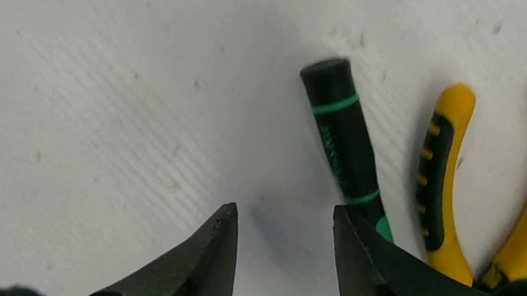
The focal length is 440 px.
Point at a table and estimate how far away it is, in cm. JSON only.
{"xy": [283, 224], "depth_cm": 16.6}
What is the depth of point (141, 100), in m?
0.152
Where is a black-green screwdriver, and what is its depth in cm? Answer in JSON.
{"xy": [343, 148], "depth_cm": 14.7}
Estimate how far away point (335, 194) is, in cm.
16.4
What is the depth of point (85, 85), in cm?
15.0
